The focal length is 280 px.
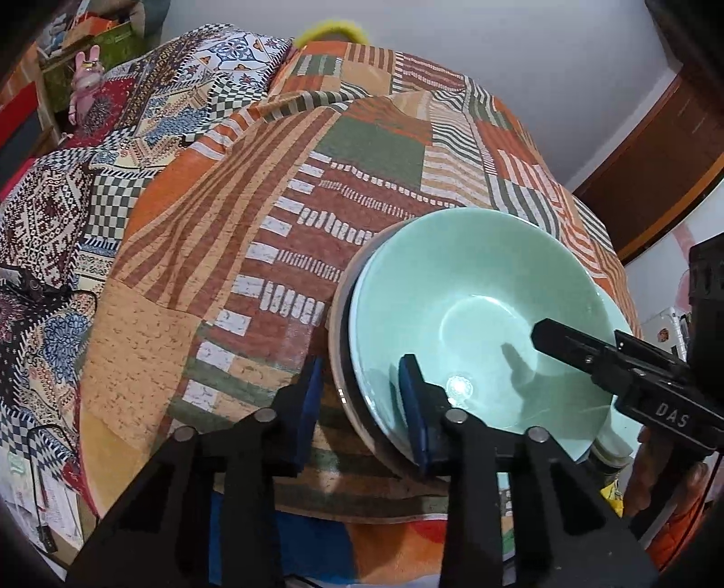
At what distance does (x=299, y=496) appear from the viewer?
0.107m

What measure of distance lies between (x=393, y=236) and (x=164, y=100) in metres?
0.545

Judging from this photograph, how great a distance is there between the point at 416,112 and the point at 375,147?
219 mm

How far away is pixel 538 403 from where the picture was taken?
0.420 ft

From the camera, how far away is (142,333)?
0.424ft

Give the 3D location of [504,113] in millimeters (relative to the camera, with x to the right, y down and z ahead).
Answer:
(369, -467, 543)

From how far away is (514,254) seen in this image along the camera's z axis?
0.147 metres

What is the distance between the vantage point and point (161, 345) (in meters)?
0.129

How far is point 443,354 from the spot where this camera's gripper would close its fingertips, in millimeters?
45

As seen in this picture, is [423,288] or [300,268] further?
[300,268]

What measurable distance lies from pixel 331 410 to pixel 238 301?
0.264ft

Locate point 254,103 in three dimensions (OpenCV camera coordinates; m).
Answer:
(-0.145, -0.253, 0.289)

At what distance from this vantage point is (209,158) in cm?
25.0

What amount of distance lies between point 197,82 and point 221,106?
0.113 m

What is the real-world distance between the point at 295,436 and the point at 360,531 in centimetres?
8.9

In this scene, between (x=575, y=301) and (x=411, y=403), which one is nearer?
(x=411, y=403)

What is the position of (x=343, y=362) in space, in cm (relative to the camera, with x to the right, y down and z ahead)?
(-0.7, 2.7, 10.6)

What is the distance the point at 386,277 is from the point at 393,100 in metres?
0.377

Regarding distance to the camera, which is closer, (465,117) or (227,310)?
(227,310)

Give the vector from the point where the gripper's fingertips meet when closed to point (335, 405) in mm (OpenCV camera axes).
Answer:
(-14, 24, 6)

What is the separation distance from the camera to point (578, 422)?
102mm

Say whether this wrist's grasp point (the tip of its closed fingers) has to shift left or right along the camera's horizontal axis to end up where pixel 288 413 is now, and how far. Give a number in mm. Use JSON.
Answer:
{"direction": "left", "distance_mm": 23}

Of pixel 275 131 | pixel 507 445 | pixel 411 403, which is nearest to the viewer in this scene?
pixel 507 445

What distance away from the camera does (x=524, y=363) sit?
14.4cm

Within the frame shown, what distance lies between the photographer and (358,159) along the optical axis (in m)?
0.244

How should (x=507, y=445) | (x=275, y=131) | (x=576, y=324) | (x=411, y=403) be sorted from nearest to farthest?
1. (x=507, y=445)
2. (x=411, y=403)
3. (x=576, y=324)
4. (x=275, y=131)

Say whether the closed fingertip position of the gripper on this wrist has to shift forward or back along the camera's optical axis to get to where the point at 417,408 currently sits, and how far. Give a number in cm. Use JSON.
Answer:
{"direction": "back", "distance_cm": 5.1}
